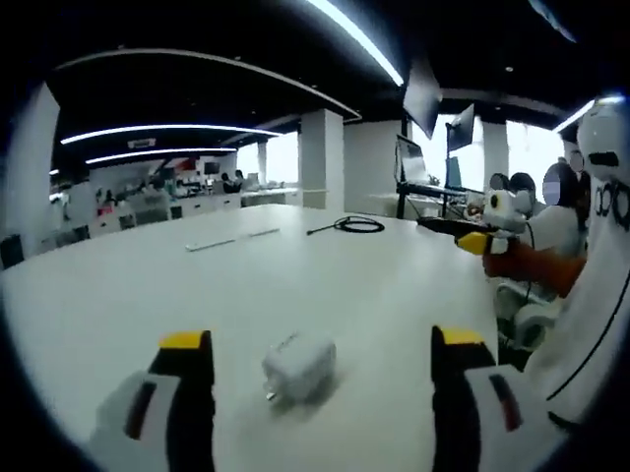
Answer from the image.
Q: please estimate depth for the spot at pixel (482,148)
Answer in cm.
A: Its depth is about 333.7 centimeters.
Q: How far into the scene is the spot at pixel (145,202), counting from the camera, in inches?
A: It's roughly 57.8 inches from the lens.
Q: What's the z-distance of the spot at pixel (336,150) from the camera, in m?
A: Roughly 4.590 meters.
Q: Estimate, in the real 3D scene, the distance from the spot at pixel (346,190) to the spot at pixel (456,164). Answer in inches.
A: They're about 172.4 inches apart.
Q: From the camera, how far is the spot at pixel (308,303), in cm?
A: Approximately 25.3 centimeters.
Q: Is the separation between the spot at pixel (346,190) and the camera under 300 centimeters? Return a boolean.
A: False
